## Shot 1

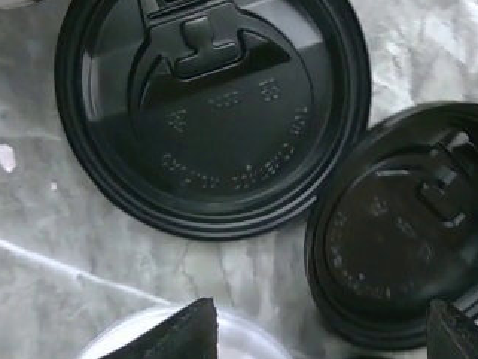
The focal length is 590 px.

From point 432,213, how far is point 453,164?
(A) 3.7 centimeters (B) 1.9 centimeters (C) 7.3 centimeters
B
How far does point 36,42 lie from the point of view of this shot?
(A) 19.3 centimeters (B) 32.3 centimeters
A
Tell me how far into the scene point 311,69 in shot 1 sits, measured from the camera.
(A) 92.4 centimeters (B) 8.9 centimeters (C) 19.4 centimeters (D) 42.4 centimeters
C
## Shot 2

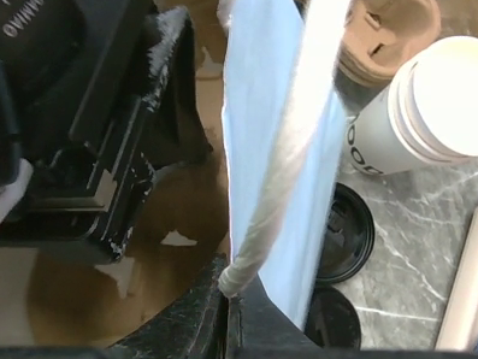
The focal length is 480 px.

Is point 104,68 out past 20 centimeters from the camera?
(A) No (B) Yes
A
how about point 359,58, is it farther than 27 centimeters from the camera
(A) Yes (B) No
A
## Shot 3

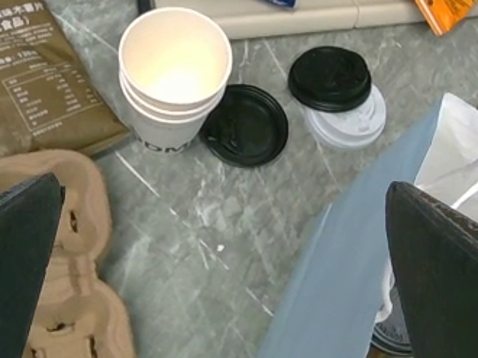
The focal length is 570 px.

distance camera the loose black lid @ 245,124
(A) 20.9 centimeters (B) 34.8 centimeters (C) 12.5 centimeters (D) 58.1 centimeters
D
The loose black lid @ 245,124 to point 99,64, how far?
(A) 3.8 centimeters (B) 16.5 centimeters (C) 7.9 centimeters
B
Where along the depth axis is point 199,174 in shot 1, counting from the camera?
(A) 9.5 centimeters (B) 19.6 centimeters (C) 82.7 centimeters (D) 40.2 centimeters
B
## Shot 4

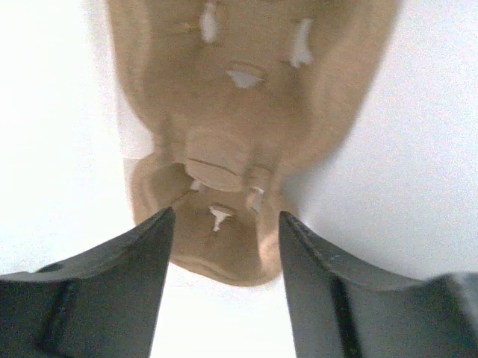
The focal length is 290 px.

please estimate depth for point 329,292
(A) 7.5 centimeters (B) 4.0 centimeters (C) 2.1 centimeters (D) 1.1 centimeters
A
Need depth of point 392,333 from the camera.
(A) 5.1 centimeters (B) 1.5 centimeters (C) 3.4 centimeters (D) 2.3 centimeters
A
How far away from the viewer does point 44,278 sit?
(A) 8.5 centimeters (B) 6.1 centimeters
B
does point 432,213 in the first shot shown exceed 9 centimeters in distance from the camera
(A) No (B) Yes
B
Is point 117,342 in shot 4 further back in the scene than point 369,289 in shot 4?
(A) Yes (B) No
A
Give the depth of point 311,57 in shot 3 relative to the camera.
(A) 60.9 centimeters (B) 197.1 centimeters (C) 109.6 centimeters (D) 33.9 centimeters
A
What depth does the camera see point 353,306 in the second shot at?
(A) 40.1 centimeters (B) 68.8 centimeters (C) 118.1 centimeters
A
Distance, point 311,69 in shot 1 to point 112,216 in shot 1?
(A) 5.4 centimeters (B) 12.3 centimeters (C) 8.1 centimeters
C
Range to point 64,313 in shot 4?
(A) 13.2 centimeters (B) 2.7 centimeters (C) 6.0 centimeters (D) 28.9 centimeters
C
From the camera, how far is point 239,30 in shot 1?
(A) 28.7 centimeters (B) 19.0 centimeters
B
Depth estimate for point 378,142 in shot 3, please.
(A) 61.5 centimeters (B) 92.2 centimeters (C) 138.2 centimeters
A
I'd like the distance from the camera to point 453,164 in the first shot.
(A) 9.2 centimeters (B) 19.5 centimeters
B
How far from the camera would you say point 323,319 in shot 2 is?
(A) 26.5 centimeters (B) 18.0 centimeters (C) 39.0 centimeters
C
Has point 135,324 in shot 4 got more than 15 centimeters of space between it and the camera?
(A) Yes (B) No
B
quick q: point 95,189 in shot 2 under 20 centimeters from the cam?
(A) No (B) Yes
B
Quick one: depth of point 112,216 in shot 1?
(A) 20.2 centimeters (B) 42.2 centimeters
A
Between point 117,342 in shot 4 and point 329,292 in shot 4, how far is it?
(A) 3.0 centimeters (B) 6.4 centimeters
B
